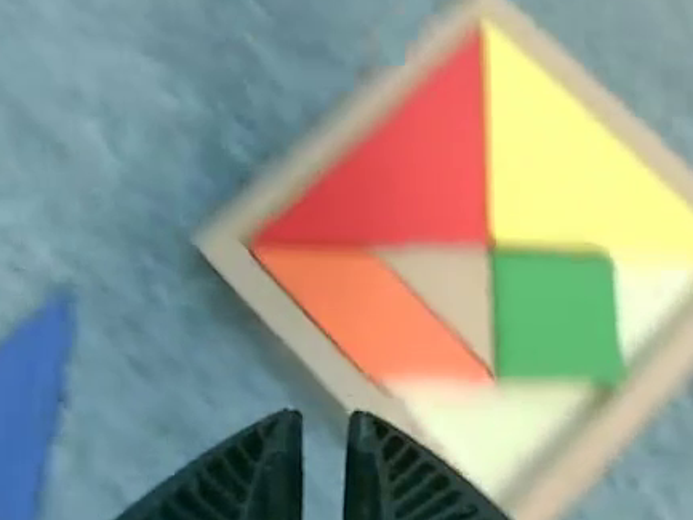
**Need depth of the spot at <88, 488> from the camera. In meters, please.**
approx. 0.194 m

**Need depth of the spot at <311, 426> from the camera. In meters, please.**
approx. 0.200 m

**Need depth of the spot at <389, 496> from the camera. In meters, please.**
approx. 0.102 m

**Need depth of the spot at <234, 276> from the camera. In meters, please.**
approx. 0.201 m

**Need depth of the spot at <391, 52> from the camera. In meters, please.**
approx. 0.228 m

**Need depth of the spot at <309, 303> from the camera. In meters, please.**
approx. 0.199 m

